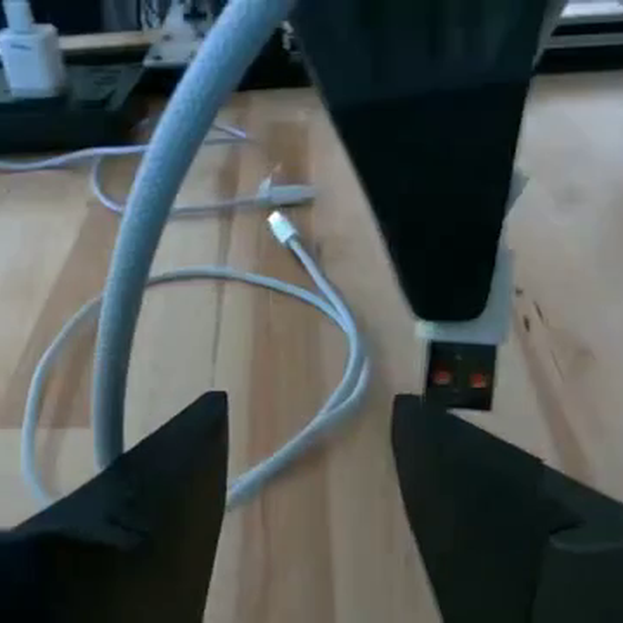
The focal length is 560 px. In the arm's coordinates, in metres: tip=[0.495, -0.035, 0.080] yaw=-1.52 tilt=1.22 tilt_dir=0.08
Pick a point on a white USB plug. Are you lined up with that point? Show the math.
White USB plug: pixel (462, 367)
Spot straight below the gripper: (322, 599)
Error right in the picture ≈ 0.025 m
Error up in the picture ≈ -0.004 m
Picture right, in the arm's axes = (cos(yaw), sin(yaw)) = (cos(-1.52), sin(-1.52)) = (0.051, -0.999)
Picture up, in the arm's axes = (-sin(yaw), cos(yaw)) = (0.999, 0.051)
Move = error right × picture right + error up × picture up = 0.025 × (0.051, -0.999) + (-0.004) × (0.999, 0.051) = (-0.003, -0.025) m
Goal = tip + move = (0.495, -0.035) + (-0.003, -0.025) = (0.492, -0.060) m
Length of the move = √((-0.003)² + (-0.025)²) = 0.025 m
Lined up (within 0.02 m)? 0.025 ≥ 0.02, so no
